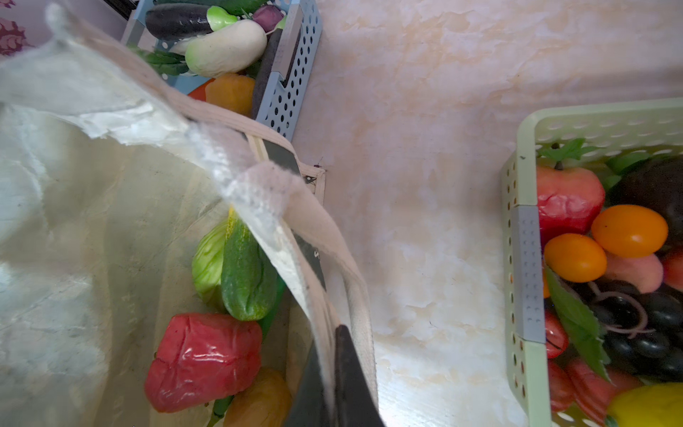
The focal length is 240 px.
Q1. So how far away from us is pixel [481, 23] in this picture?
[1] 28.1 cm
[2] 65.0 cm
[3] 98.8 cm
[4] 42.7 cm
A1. [1] 28.1 cm

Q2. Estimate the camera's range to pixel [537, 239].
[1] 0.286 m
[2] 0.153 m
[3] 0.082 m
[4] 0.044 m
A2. [2] 0.153 m

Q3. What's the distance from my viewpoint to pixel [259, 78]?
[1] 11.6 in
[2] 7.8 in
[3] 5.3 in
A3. [1] 11.6 in

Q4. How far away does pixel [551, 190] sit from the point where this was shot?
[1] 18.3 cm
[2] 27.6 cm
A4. [1] 18.3 cm

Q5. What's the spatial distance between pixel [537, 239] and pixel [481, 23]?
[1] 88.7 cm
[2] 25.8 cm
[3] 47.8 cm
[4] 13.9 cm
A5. [2] 25.8 cm

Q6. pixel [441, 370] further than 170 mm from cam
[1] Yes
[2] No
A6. [1] Yes

